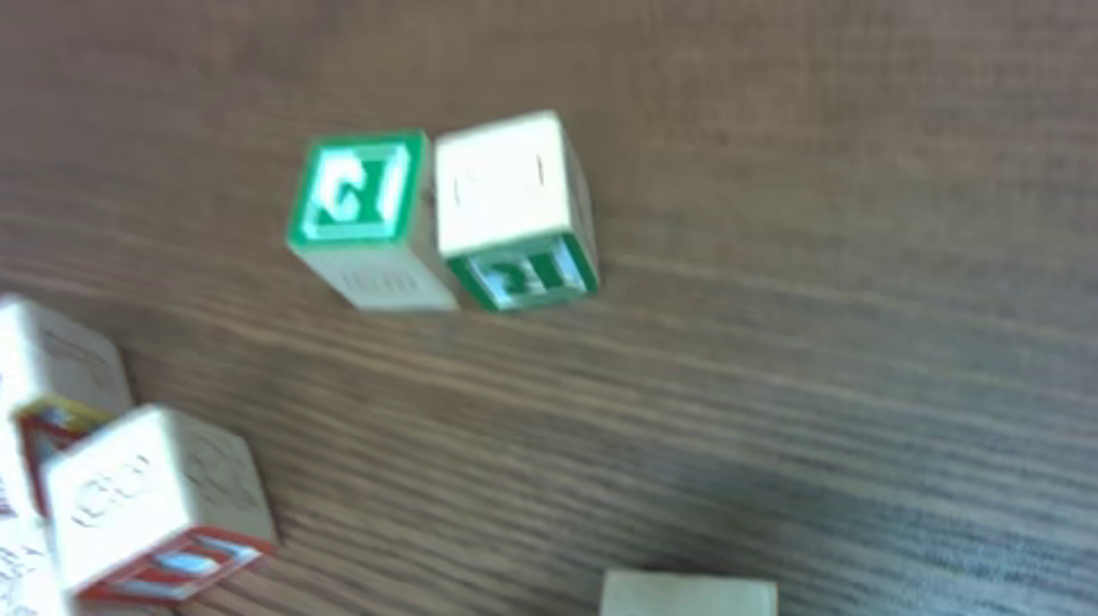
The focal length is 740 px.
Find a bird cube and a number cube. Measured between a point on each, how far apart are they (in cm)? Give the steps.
Bird cube: at (157, 498), depth ~ 15.1 cm
Number cube: at (21, 367), depth ~ 16.9 cm
Gap across the image ~ 5.2 cm
Depth gap = 16.9 - 15.1 = 1.8 cm
Straight-line distance = sqrt(gap across the image**2 + depth gap**2) = sqrt(5.2**2 + 1.8**2) = 5.5 cm
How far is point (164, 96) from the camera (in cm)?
23.8
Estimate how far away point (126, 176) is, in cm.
22.9
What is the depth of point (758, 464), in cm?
16.1
